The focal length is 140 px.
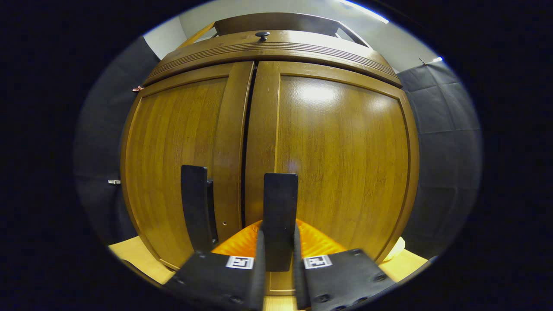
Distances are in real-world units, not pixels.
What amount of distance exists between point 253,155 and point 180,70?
233mm

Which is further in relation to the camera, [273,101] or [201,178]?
[273,101]

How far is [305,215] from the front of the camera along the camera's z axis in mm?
148

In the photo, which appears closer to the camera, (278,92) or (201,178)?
(201,178)

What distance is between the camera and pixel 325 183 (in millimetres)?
149

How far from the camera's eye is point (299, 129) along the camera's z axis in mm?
152

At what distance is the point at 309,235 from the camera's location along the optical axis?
0.099 m

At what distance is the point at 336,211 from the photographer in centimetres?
14.8

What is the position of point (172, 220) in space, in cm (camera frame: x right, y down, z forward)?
(-16.3, 10.8, 14.8)

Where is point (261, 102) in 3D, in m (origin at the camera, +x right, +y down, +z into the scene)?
(-0.019, -0.075, 0.150)

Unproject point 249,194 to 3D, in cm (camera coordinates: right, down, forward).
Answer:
(-3.0, 4.4, 14.3)

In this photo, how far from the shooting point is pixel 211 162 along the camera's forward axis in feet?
0.494

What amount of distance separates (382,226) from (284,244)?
169mm

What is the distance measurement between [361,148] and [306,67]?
0.494ft

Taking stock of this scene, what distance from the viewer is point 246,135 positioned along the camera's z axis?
0.151 m

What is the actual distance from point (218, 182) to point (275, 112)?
0.365 feet

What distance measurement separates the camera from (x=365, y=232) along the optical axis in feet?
0.480

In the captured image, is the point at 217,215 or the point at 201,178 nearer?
the point at 201,178

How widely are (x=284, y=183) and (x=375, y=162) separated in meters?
0.132

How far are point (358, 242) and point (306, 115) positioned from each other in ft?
0.716

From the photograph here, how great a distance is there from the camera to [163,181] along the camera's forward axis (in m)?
0.150
